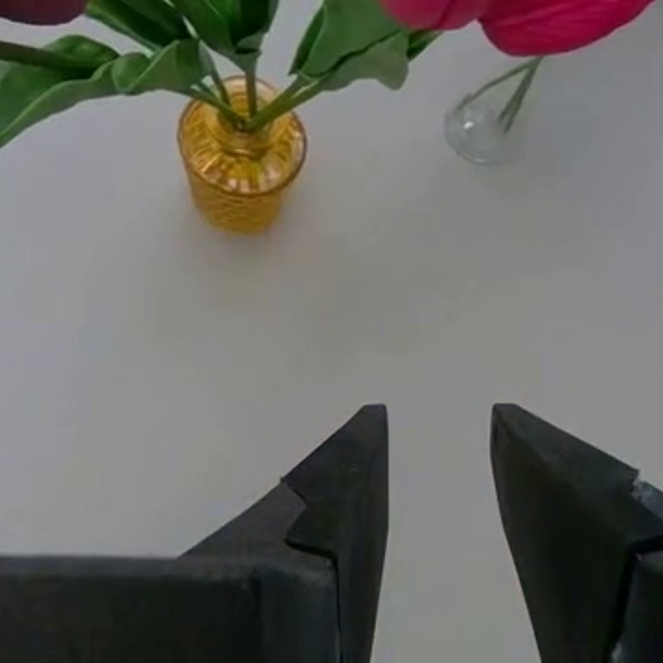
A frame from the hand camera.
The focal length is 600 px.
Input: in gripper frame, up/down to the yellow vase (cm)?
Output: 3.2 centimetres up
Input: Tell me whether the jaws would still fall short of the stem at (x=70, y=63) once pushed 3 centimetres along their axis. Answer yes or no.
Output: Yes
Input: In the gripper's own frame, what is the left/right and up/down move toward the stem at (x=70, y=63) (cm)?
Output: 9.2 centimetres left, 7.0 centimetres up
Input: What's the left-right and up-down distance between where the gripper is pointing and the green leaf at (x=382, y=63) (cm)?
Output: 1.1 centimetres left, 7.2 centimetres up
